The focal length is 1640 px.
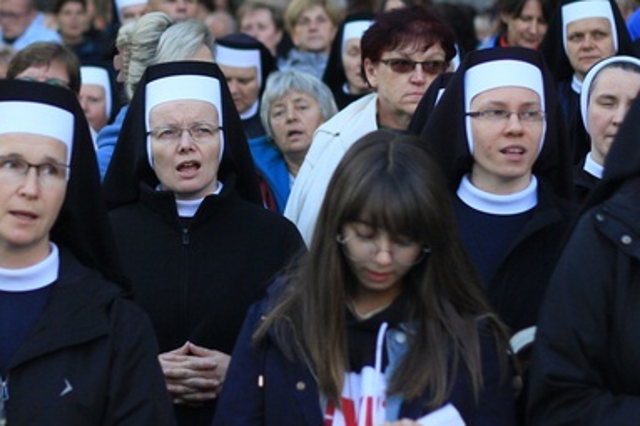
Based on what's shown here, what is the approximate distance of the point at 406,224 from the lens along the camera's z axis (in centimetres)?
444

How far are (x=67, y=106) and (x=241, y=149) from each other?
119cm

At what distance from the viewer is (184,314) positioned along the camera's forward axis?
5482 millimetres

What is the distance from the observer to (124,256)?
18.3ft

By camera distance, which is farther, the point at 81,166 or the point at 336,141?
the point at 336,141

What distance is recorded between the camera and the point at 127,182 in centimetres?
572

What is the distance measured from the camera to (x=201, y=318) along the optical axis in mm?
5470

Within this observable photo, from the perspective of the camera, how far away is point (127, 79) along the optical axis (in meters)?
7.20

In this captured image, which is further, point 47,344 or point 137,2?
point 137,2

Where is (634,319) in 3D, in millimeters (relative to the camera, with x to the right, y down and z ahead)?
(813, 276, 4306)

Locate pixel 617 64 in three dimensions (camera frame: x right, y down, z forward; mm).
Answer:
(1106, -554, 6134)

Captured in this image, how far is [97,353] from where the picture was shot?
176 inches

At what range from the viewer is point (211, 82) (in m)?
5.75

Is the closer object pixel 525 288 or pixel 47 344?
pixel 47 344

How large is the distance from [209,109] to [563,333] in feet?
5.86

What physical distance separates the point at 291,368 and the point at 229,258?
1.07m

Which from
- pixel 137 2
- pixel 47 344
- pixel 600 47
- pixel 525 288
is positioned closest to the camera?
pixel 47 344

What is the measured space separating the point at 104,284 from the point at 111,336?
0.18 metres

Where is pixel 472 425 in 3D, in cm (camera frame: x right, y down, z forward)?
(41, 57, 443)

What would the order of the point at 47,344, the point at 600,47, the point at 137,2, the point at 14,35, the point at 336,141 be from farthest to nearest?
the point at 14,35 > the point at 137,2 > the point at 600,47 > the point at 336,141 > the point at 47,344

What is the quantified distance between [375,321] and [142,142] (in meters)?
1.50

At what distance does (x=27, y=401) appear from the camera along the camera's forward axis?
4.38 metres

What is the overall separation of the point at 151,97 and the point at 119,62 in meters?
1.90
